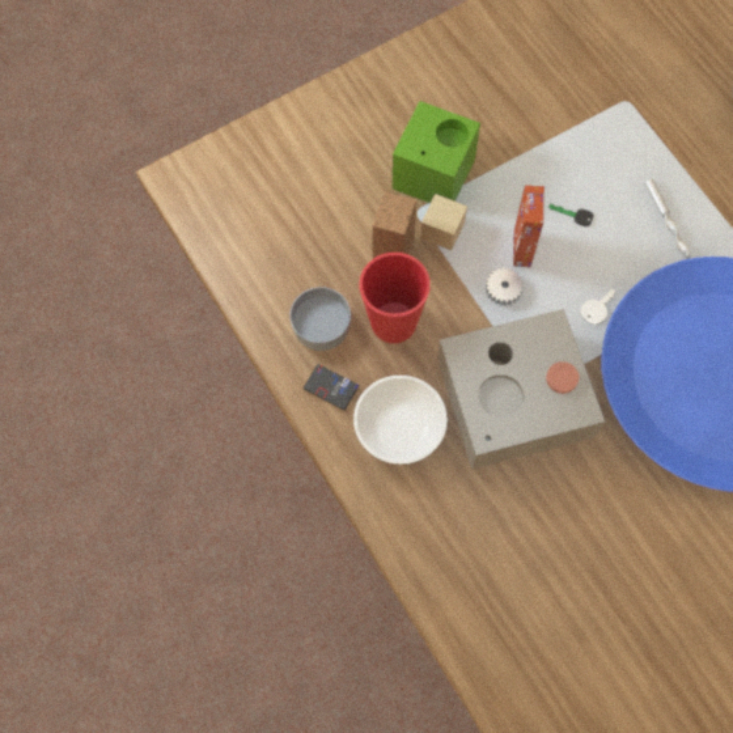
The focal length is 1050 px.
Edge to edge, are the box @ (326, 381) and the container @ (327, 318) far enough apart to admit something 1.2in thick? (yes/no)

No.

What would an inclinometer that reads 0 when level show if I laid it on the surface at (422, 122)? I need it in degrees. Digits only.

0

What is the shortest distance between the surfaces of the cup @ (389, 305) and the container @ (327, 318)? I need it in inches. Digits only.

0.7

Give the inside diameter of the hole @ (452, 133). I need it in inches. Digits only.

1.5

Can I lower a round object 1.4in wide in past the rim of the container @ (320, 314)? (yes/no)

Yes.

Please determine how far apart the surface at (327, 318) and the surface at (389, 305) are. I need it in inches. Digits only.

2.8

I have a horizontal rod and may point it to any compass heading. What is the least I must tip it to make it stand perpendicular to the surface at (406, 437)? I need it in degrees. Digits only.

90

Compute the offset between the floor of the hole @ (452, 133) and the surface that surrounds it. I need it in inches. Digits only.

0.7

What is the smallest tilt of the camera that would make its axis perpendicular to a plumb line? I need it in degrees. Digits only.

69

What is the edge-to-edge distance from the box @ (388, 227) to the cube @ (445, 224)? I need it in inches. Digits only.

0.3

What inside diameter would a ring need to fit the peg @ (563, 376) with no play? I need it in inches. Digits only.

1.3

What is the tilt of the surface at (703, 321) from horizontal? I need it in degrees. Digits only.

0

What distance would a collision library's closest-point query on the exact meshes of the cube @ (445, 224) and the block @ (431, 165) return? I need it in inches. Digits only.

0.3

